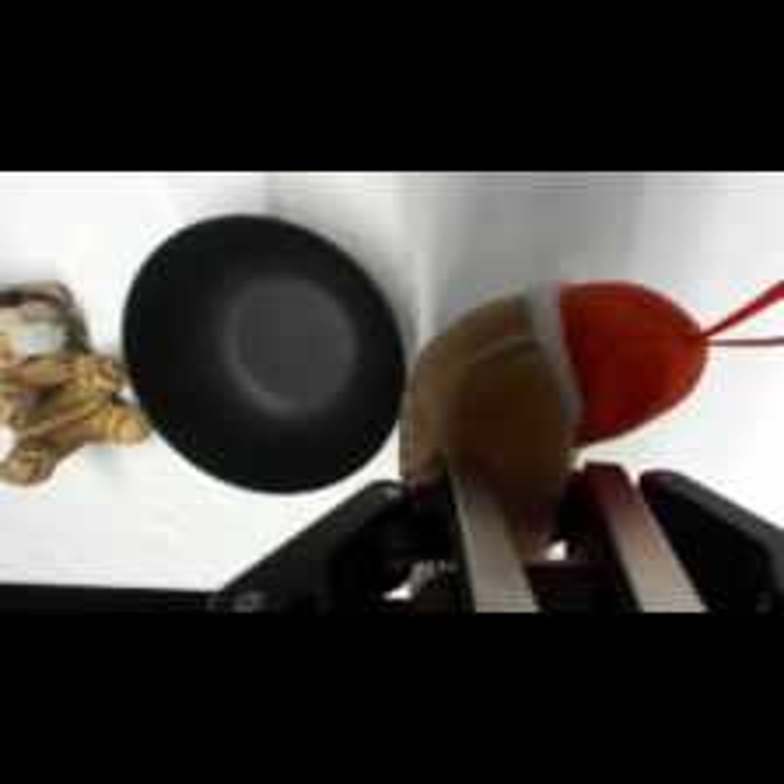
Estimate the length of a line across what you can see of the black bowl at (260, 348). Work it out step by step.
True size ≈ 17.3 cm
Edges: (264, 218), (264, 488)
Size in the image = 488 − 218 = 270 px
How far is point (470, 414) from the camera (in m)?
0.117
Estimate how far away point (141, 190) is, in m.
0.276
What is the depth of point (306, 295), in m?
0.290
